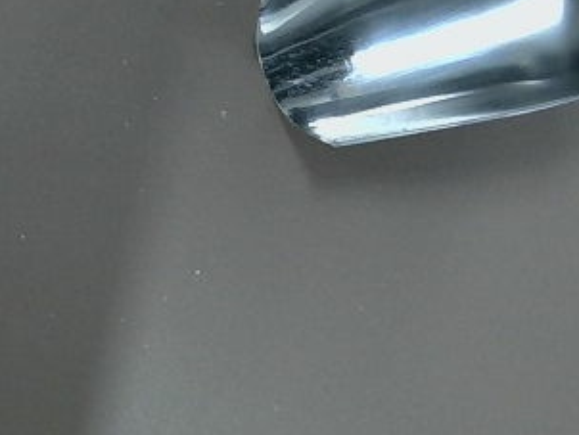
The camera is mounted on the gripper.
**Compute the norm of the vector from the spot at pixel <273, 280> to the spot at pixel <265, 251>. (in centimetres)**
1

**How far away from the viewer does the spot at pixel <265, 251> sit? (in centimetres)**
34

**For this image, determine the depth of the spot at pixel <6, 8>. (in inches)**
13

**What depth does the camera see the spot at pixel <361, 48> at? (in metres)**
0.32

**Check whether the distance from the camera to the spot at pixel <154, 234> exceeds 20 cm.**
Yep.

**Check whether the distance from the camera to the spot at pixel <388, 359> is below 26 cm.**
Nope.

